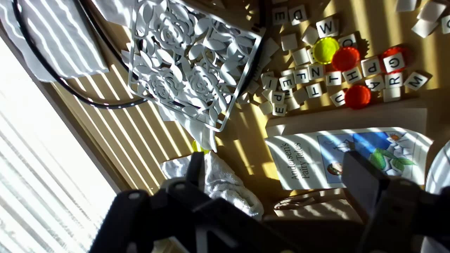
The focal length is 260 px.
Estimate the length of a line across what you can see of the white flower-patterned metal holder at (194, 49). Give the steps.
True span ≈ 17.1 cm
Edges: (131, 31), (243, 81)
Span in pixels = √((243 - 131)² + (81 - 31)²) = 123 px
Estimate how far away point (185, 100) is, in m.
0.383
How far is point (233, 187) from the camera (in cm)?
47.0
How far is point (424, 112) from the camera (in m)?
0.307
